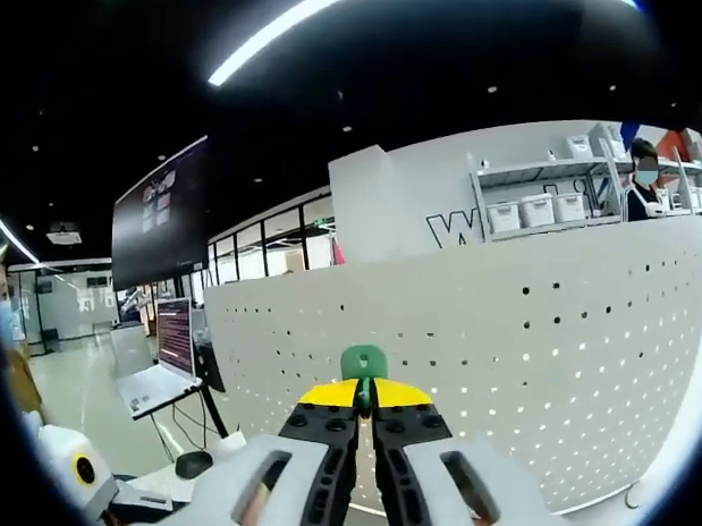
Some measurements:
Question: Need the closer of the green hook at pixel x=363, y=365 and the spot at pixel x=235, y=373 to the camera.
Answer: The green hook at pixel x=363, y=365

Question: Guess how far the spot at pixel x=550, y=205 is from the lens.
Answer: 141.2 centimetres

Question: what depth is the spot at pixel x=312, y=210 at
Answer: 381.9 centimetres

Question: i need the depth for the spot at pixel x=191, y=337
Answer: 54.2 centimetres

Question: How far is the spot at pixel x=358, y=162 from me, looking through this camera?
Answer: 279.3 centimetres

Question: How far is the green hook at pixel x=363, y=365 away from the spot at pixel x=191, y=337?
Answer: 64.1 centimetres

